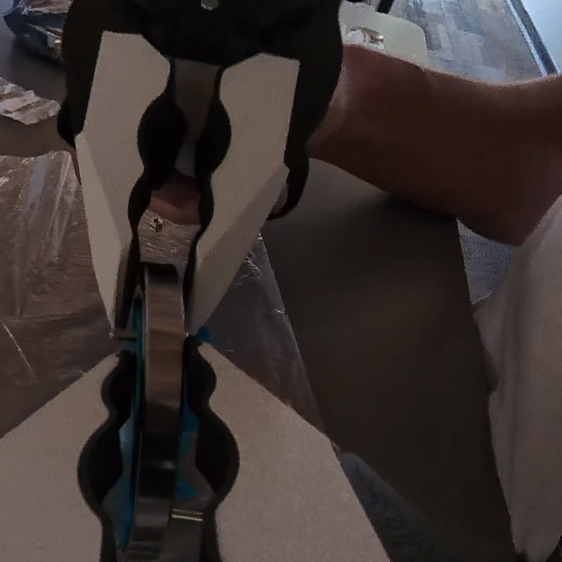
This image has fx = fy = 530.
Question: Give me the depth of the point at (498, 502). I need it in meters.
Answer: From where the picture was taken, the point at (498, 502) is about 0.245 m away.

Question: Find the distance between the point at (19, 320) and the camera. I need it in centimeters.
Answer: Looking through the camera, the point at (19, 320) is about 23.1 cm away.

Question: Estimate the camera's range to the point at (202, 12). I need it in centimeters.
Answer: Looking through the camera, the point at (202, 12) is about 19.8 cm away.

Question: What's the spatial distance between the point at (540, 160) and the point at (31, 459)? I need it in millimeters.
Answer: Taking depth into account, the point at (540, 160) and the point at (31, 459) are 374 mm apart.

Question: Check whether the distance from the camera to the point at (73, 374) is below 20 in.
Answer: Yes

